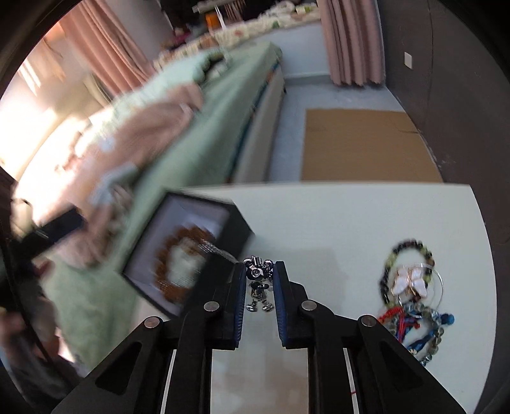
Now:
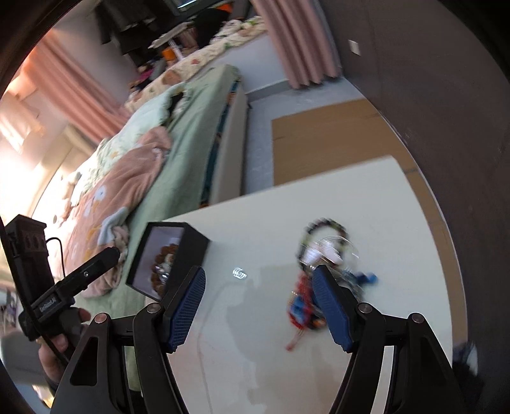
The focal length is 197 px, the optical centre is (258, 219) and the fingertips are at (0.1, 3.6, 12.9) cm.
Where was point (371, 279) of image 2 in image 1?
[451, 320]
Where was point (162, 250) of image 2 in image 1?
[175, 230]
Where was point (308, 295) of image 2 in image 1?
[401, 336]
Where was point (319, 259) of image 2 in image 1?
[407, 289]
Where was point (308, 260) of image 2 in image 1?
[396, 289]
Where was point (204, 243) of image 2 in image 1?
[246, 234]
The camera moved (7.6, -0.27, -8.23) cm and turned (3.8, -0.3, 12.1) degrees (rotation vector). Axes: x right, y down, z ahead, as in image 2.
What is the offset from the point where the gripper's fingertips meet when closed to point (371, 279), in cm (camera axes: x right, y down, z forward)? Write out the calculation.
In image 1: (451, 320)
Lens distortion: too large to triangulate
Depth: about 17.0 cm
Right of the camera: about 11.5 cm
Down from the camera: about 6.1 cm
From the fingertips = (right, down, depth) - fingertips = (11.5, 6.1, 17.0) - (0.1, 3.6, 12.9) = (11.4, 2.5, 4.1) cm
Between the fingers? no
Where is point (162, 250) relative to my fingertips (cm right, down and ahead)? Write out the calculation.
In image 1: (175, 230)
Lens distortion: too large to triangulate
Depth: about 30.8 cm
Right of the camera: about -16.6 cm
Down from the camera: about 5.3 cm
From the fingertips = (right, down, depth) - fingertips = (-16.6, 5.3, 30.8) - (0.1, 3.6, 12.9) = (-16.7, 1.7, 17.9) cm
Between the fingers? no
